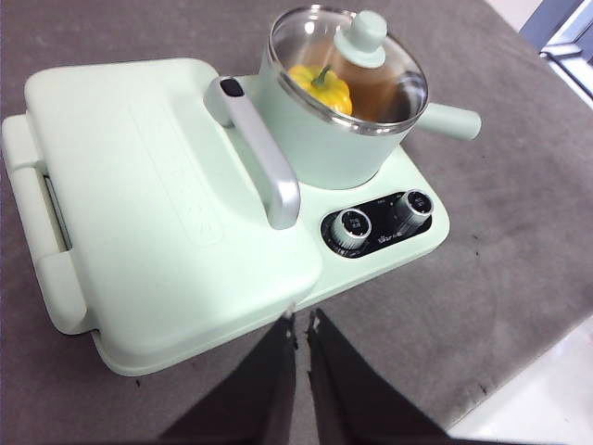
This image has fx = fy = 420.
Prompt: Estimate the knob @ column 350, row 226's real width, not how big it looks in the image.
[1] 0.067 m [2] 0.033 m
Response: 2

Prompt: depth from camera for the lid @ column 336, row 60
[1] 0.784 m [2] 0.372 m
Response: 2

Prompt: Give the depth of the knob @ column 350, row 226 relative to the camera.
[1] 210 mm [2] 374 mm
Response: 2

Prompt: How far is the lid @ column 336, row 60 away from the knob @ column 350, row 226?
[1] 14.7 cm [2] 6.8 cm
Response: 1

